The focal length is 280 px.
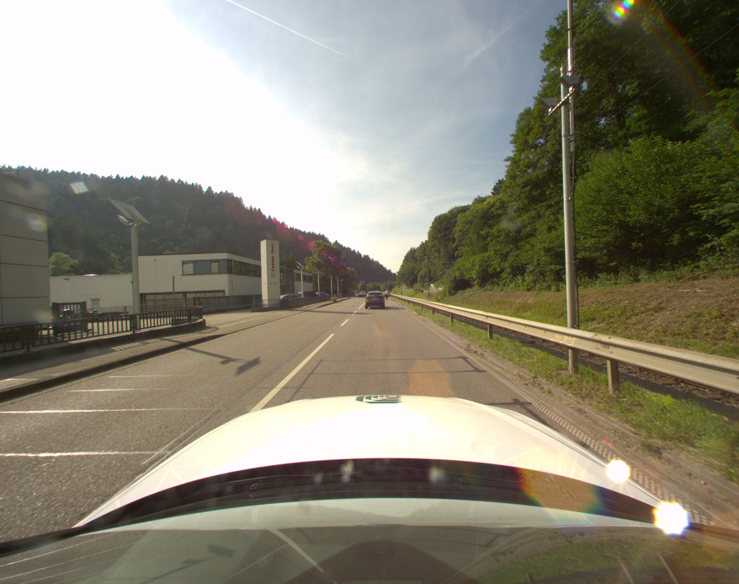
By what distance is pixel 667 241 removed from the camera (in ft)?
44.8

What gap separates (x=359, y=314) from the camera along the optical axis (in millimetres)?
18258

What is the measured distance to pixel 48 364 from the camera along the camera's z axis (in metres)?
5.78

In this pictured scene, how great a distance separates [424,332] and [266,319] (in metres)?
9.93

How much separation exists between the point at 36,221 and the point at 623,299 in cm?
2866

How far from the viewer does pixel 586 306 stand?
51.3 feet

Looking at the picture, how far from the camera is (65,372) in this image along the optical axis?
17.1ft

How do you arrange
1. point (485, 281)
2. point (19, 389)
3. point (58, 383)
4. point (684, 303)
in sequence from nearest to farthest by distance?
point (19, 389)
point (58, 383)
point (684, 303)
point (485, 281)

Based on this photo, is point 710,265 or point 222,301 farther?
point 222,301

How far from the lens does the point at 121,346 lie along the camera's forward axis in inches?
300

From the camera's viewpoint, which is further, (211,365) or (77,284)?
(77,284)

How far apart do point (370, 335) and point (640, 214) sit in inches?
574

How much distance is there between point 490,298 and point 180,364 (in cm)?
2913

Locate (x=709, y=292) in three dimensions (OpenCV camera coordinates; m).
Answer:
(12.90, 0.08, 10.67)

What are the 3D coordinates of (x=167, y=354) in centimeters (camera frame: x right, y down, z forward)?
(-525, 161, 700)

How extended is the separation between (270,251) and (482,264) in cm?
2375

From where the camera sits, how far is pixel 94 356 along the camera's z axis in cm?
644

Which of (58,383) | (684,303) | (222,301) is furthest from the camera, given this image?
(222,301)

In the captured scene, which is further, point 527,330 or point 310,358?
point 310,358

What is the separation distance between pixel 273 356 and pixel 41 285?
49.1 ft

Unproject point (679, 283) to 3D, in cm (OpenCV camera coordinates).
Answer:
(1372, -29, 1244)

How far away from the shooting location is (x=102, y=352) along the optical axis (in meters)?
6.91

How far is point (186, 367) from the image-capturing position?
18.8ft
